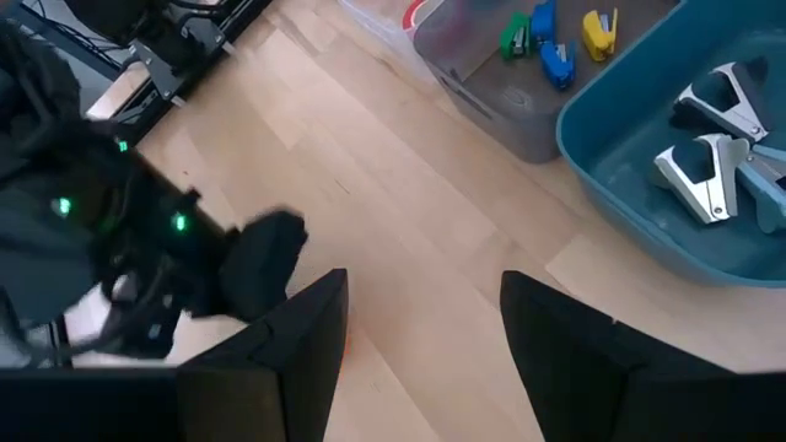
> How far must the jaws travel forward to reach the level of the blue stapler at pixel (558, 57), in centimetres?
25.8 cm
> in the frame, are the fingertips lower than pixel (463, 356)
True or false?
false
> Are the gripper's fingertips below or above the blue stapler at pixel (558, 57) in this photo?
below
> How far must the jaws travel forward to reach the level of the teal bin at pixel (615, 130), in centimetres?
19.7 cm
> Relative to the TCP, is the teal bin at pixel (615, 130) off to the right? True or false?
true
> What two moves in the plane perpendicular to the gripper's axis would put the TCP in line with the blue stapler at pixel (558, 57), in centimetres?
right 12.7 cm, then up 6.6 cm
